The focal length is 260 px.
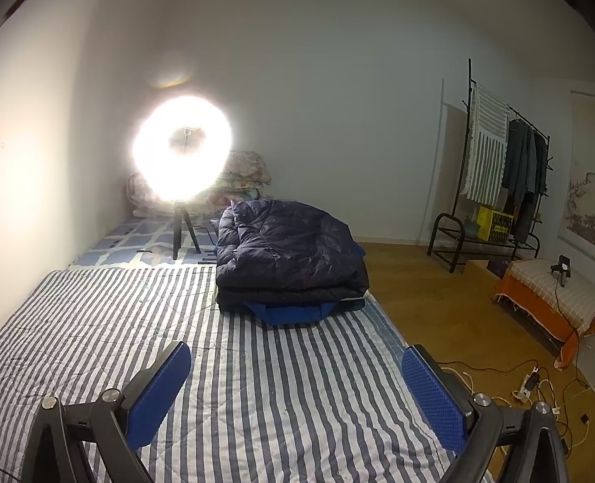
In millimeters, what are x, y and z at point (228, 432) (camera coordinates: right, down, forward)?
(-88, 240, 250)

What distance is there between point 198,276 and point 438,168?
2.02m

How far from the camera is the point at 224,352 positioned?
0.39m

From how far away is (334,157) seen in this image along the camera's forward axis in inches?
66.70

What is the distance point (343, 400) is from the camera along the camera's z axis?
0.31 m

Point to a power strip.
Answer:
(529, 382)

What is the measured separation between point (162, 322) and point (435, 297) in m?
1.34

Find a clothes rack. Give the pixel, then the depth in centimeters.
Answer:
(468, 110), 134.5 centimeters

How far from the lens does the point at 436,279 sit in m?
1.48

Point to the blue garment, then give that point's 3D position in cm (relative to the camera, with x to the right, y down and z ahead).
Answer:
(292, 312), at (-0.9, 13.2, 47.0)

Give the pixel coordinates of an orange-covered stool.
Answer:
(549, 295)

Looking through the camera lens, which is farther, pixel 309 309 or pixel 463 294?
pixel 463 294

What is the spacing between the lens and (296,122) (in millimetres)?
1562

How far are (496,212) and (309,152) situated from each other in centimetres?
154.0

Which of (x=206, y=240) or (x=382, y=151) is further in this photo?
(x=382, y=151)

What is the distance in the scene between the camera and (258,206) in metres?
0.63

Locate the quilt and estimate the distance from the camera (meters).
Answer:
[250,415], 0.280 meters

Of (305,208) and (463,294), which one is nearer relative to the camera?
(305,208)

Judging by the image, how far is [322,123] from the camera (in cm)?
159.5

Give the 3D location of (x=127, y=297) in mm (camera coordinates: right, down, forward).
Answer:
(-390, 119, 484)

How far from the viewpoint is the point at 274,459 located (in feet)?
0.72

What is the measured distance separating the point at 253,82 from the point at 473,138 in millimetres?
1539
